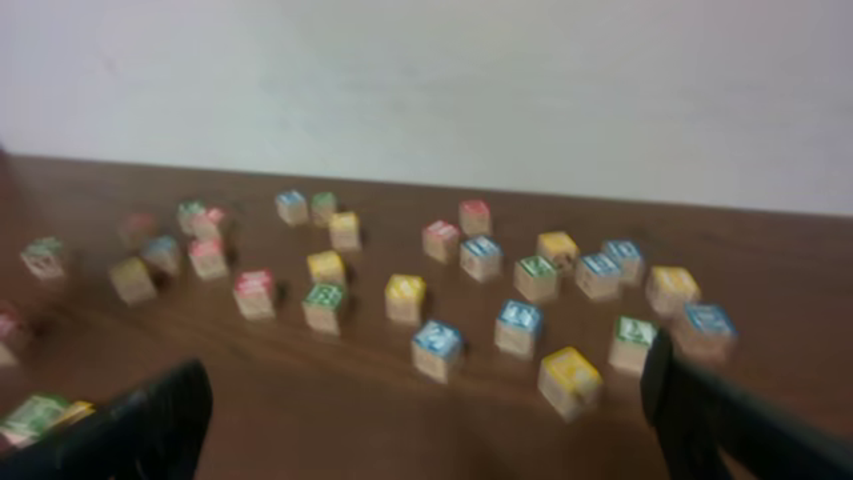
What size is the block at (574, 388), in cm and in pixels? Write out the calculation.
Physical span ≈ 4.8 cm
Opposite edges: (549, 356), (588, 407)
Apparent span = √((588 - 549)² + (407 - 356)²) = 64 px
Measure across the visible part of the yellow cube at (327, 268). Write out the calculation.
Physical span ≈ 3.6 cm
Opposite edges: (308, 268), (344, 268)
Apparent span = 344 - 308 = 36 px
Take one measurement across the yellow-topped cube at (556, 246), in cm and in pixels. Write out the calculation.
Physical span ≈ 4.3 cm
Opposite edges: (540, 234), (574, 261)
Apparent span = √((574 - 540)² + (261 - 234)²) = 43 px
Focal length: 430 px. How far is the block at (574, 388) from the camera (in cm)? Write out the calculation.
Depth = focal length · physical span / apparent span = 430 · 4.8 / 64 = 32.2 cm
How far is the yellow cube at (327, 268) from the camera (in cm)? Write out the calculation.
Depth = focal length · physical span / apparent span = 430 · 3.6 / 36 = 43.0 cm
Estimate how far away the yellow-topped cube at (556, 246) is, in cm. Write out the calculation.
Depth = focal length · physical span / apparent span = 430 · 4.3 / 43 = 43.0 cm
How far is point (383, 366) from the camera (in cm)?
35.9
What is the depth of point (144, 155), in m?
0.76
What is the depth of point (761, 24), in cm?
43.8
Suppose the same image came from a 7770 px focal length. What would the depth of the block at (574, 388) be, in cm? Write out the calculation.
Depth = focal length · physical span / apparent span = 7770 · 4.8 / 64 = 582.8 cm
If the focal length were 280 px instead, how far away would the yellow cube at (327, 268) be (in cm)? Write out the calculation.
Depth = focal length · physical span / apparent span = 280 · 3.6 / 36 = 28.0 cm
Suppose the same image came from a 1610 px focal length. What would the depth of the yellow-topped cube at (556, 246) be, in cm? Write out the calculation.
Depth = focal length · physical span / apparent span = 1610 · 4.3 / 43 = 161.0 cm
